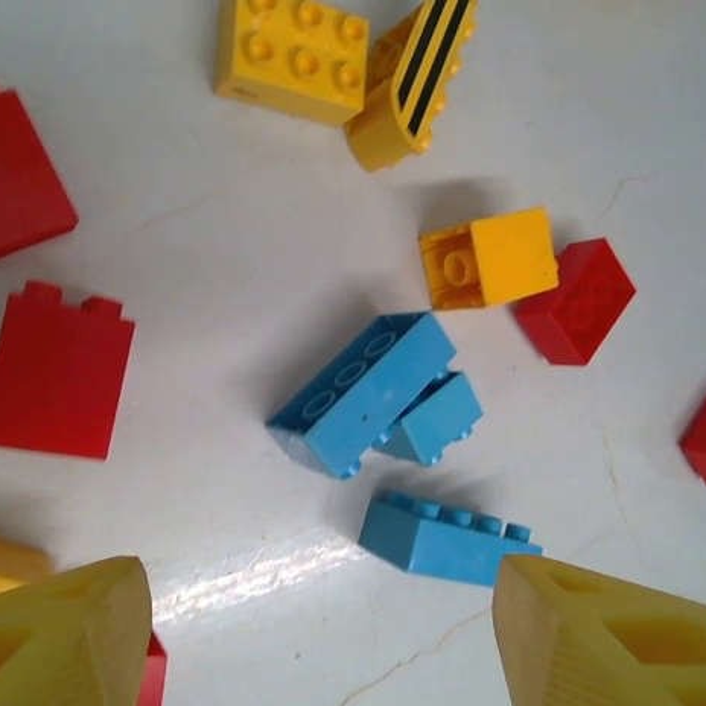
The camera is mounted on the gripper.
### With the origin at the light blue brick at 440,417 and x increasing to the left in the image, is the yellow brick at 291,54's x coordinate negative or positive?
Positive.

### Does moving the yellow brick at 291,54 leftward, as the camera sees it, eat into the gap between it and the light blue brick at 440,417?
No.

